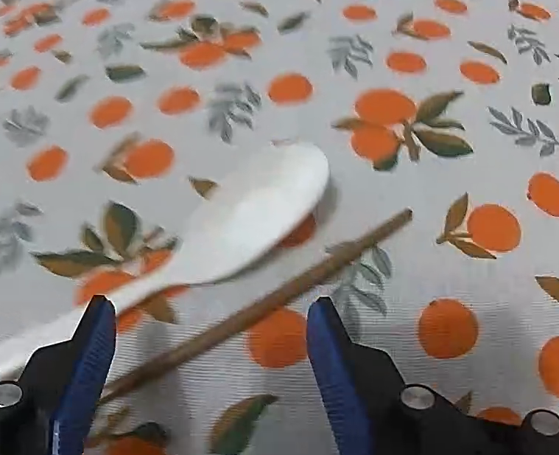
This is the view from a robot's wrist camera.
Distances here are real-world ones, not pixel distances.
A straight line from pixel 534,195 to pixel 344,405 would be 0.13 metres long.
By my estimate, pixel 163,231 is 0.16 metres from the camera.
In this image, the depth of pixel 9,144 is roughly 0.20 metres.
Subtracting the depth of pixel 344,405 from that of pixel 166,201 gives 0.08 metres.
Pixel 343,131 is at a depth of 0.19 metres.
Along the camera's viewing axis, pixel 520,216 is 0.16 metres out.
